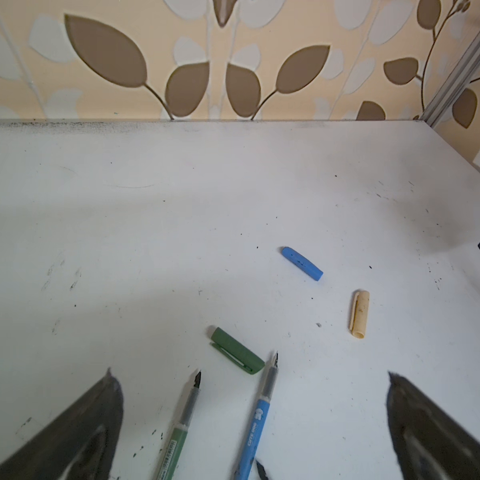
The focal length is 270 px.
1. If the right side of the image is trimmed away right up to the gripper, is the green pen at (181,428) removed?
No
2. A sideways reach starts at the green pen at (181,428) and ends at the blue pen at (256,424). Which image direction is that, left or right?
Right
